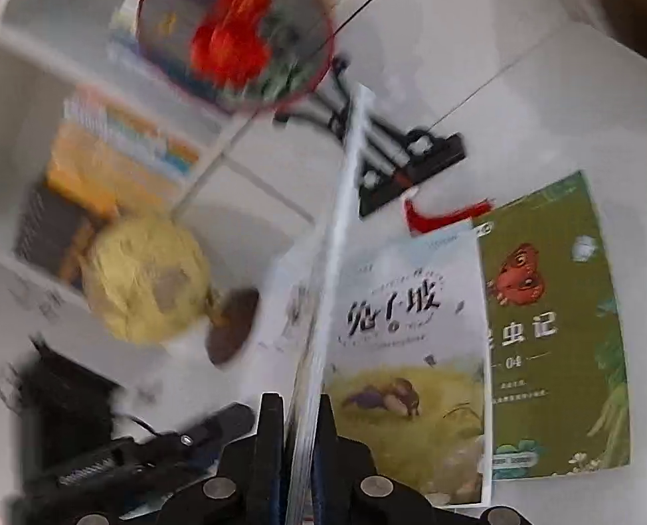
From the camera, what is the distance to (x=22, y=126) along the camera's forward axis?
69.1 cm

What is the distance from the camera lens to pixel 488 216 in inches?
13.45

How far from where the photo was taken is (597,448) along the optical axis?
6.89 inches

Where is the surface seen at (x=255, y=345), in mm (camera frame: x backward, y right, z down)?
(-565, -96, 117)

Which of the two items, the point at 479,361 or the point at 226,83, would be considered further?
the point at 226,83

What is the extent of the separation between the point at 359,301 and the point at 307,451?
0.272 m

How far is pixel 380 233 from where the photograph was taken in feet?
1.536

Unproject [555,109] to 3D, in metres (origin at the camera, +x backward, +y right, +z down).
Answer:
(-0.341, 0.232, -0.156)

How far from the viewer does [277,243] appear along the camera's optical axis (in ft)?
2.155

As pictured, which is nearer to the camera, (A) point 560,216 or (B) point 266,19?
(A) point 560,216

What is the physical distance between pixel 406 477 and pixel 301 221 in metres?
0.447

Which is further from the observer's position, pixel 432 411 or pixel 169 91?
pixel 169 91

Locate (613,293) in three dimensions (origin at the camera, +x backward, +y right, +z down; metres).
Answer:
(-0.216, 0.188, 0.014)

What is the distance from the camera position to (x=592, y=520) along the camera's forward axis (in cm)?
15.5

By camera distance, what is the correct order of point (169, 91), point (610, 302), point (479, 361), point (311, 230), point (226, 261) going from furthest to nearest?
point (226, 261)
point (311, 230)
point (169, 91)
point (479, 361)
point (610, 302)

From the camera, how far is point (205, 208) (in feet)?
1.991

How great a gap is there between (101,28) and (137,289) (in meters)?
0.429

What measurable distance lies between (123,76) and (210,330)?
17.20 inches

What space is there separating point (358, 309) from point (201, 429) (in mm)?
188

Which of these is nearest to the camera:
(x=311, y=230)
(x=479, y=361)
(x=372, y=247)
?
(x=479, y=361)

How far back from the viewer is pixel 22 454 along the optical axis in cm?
17.9

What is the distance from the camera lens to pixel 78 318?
1.789 meters

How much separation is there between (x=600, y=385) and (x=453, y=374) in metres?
0.102
